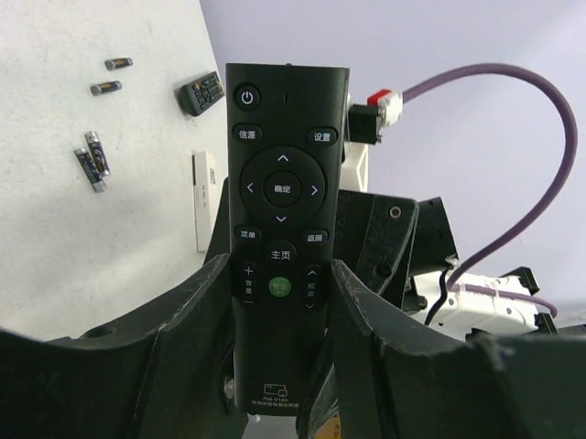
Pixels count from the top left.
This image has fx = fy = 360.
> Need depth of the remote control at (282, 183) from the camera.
5.0 inches
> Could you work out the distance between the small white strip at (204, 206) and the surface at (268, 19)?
16.9 inches
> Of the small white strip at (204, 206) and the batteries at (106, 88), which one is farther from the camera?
the small white strip
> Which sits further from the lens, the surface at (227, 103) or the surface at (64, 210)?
the surface at (64, 210)
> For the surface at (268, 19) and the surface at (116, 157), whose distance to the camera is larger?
the surface at (268, 19)
